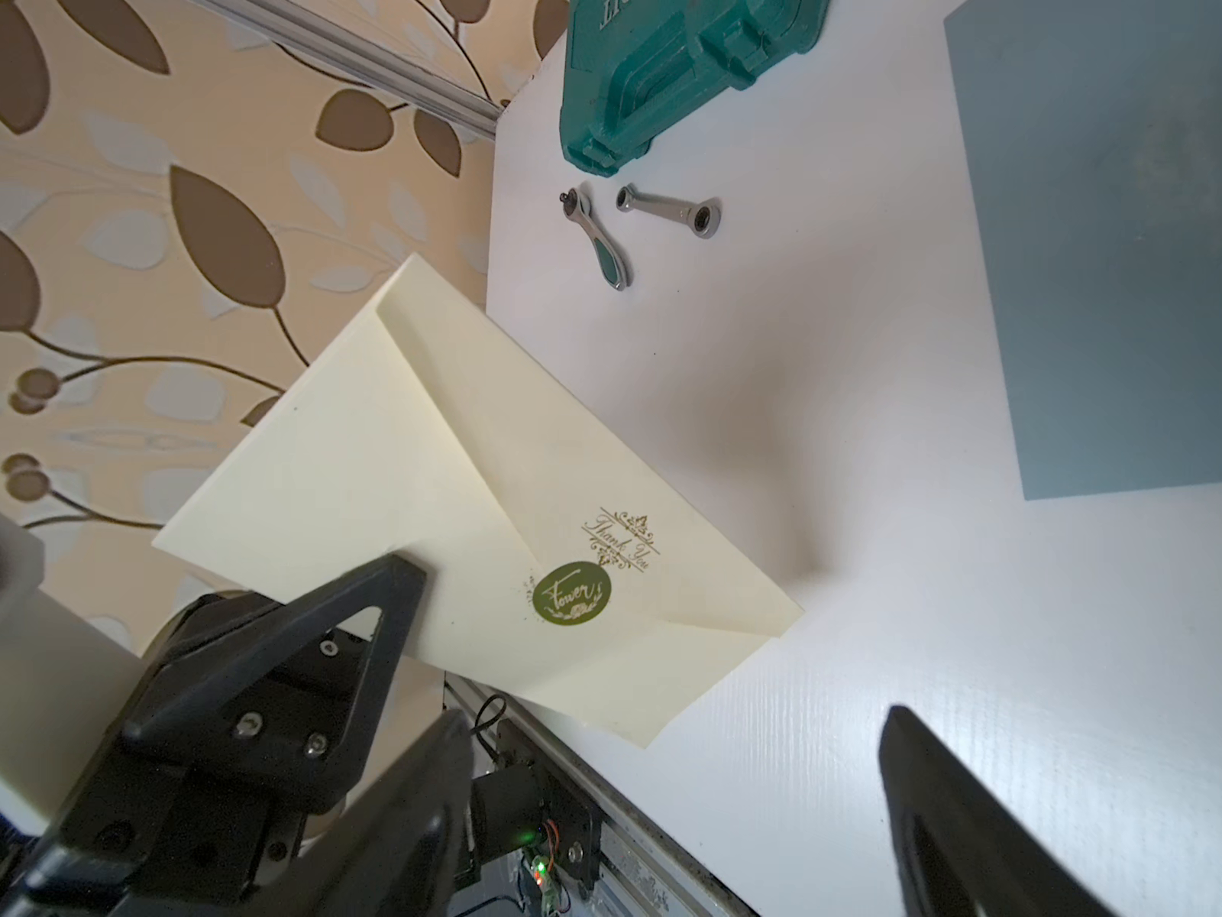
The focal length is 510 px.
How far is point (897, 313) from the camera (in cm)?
25.6
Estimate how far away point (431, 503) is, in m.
0.17
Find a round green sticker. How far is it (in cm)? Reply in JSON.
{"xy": [573, 594], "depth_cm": 20.5}
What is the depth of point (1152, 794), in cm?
17.7
